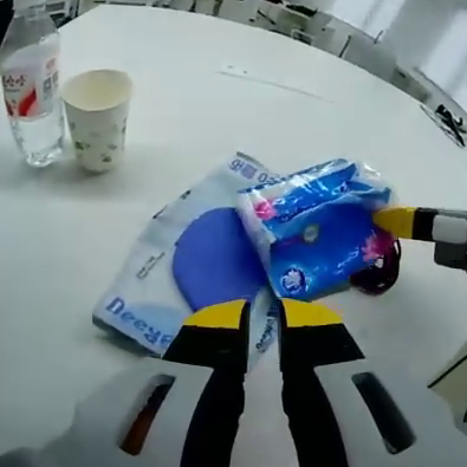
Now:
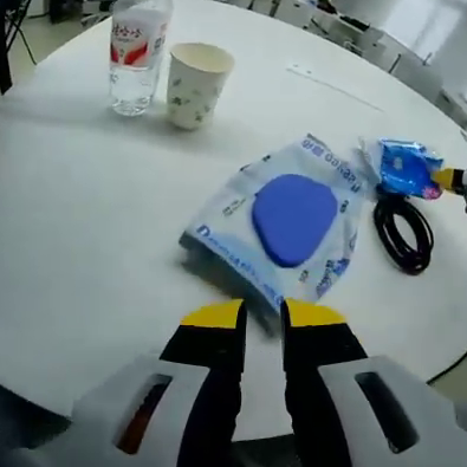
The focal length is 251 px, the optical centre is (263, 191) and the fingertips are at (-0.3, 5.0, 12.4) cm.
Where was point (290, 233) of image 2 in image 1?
[217, 287]
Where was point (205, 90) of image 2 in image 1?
[103, 130]
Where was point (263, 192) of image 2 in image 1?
[183, 239]
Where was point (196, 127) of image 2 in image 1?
[107, 168]
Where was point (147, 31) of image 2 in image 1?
[31, 75]
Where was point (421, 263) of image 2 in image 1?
[384, 280]
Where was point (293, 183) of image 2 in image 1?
[219, 220]
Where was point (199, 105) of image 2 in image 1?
[102, 147]
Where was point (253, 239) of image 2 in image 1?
[177, 301]
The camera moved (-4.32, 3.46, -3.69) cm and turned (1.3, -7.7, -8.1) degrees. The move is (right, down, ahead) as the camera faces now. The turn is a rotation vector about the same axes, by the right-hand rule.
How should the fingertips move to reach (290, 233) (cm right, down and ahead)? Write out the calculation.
Same point in image 1: (217, 287)
Lens distortion: too large to triangulate
Depth by eye ~ 21.7 cm
Right of the camera = (x - centre x) * depth / focal length = (290 - 263) * 21.7 / 251 = 2.3 cm
Down from the camera = (y - centre y) * depth / focal length = (233 - 191) * 21.7 / 251 = 3.6 cm
Offset = (right, down, depth) - fingertips = (2.3, 3.6, 21.7) - (-0.3, 5.0, 12.4) = (2.6, -1.4, 9.3) cm
Is that point where the fingertips would close? no
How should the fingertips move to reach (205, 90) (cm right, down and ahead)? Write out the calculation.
Same point in image 1: (103, 130)
Lens distortion: too large to triangulate
Depth by eye ~ 22.0 cm
Right of the camera ~ -5.5 cm
Down from the camera ~ -9.6 cm
Offset = (right, down, depth) - fingertips = (-5.5, -9.6, 22.0) - (-0.3, 5.0, 12.4) = (-5.2, -14.6, 9.6) cm
Is that point where the fingertips would close? no
